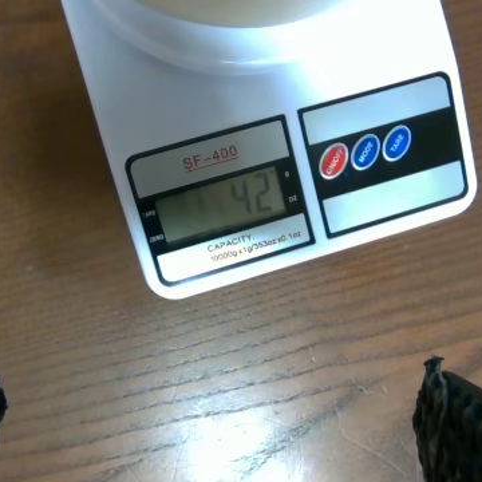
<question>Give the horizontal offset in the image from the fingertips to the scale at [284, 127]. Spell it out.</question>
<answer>thirty millimetres to the right</answer>
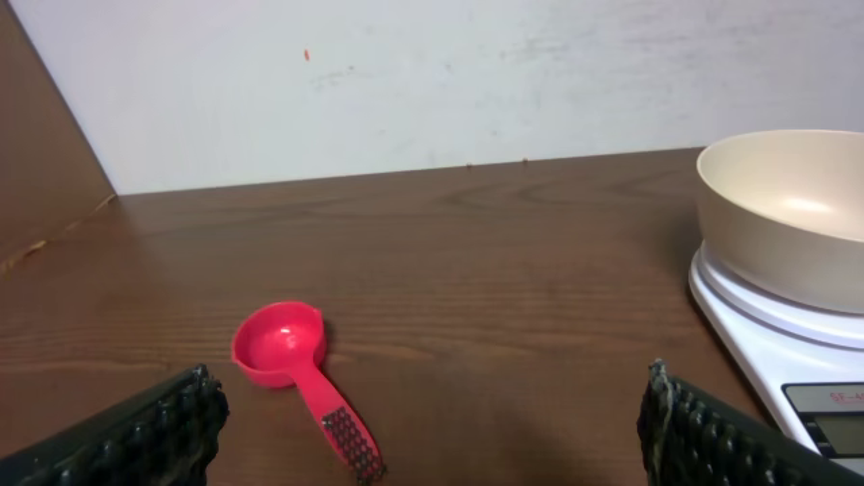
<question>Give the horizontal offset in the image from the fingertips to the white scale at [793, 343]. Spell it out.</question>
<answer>two hundred twenty millimetres to the right</answer>
